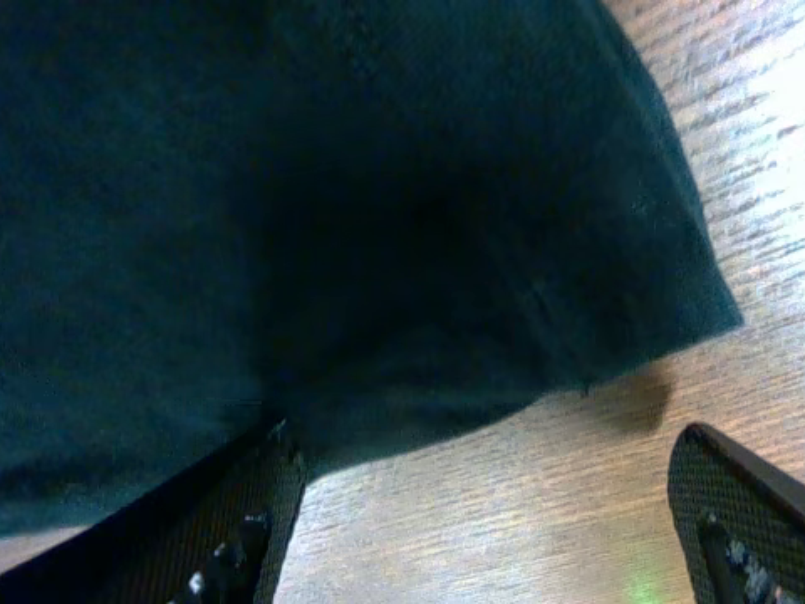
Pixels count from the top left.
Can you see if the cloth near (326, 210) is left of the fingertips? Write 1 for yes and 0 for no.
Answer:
1
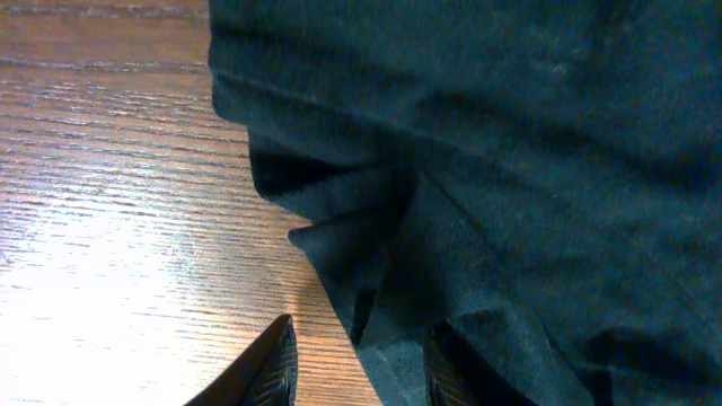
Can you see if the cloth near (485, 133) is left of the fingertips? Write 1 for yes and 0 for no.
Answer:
0
